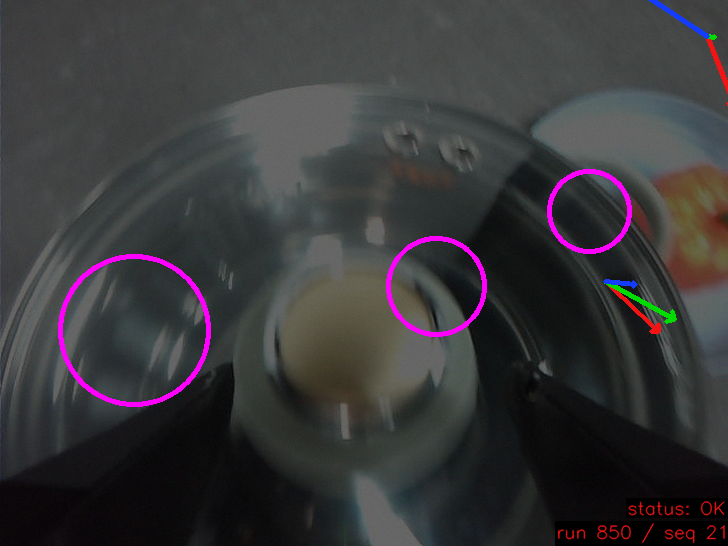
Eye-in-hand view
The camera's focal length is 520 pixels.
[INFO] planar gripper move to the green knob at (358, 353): left: 3 mm, up: 9 mm
